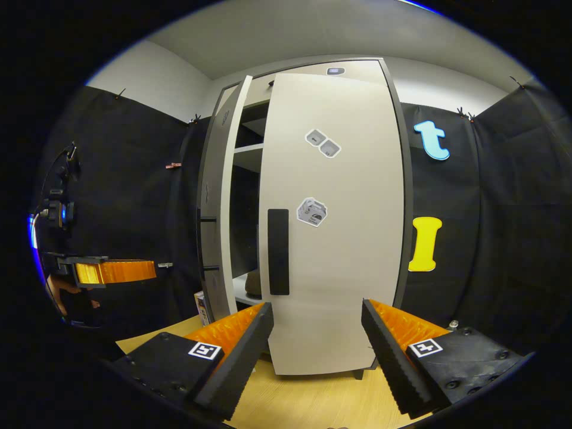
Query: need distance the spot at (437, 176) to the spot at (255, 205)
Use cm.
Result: About 89.5 centimetres
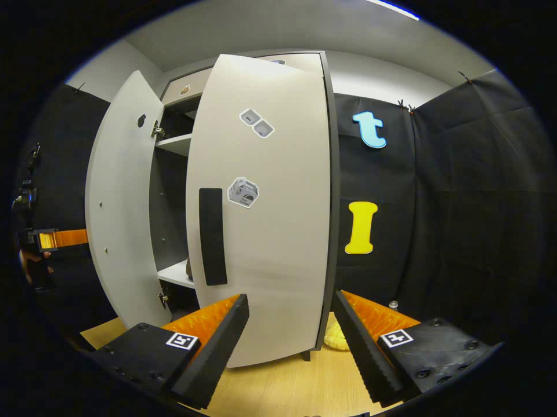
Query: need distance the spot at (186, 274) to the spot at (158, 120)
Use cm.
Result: About 55.4 centimetres
